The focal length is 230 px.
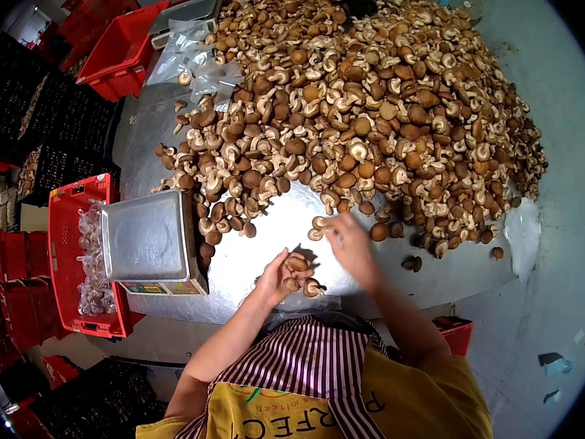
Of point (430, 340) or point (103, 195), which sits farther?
point (103, 195)

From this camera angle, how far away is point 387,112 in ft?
1.52

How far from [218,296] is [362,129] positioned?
615mm

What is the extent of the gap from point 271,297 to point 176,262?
0.28 metres

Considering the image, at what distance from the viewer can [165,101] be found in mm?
678

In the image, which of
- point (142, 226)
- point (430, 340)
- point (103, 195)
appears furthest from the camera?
point (103, 195)

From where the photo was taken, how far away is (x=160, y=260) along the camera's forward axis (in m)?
0.53

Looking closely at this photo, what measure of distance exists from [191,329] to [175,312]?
3.394ft

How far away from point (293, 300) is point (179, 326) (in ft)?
4.35

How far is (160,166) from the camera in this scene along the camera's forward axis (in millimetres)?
655

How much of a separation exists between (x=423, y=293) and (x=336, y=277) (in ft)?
0.96

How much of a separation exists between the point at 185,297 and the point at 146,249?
199 millimetres

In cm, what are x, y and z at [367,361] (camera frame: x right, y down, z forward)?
(10.1, 18.6, 24.3)

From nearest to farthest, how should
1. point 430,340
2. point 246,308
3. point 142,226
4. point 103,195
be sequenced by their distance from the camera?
point 430,340 → point 246,308 → point 142,226 → point 103,195

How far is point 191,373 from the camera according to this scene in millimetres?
317

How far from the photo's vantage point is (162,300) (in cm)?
62.2

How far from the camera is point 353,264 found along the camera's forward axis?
1.382ft

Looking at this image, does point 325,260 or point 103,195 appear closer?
point 325,260

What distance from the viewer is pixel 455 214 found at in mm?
556

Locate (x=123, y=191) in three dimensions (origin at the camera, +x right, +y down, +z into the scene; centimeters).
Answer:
(-62.3, -10.5, 65.7)

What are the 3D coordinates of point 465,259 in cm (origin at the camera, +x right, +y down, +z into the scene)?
(61.1, 13.9, 61.2)

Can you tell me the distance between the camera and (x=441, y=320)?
129.5 cm

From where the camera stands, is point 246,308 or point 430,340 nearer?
point 430,340
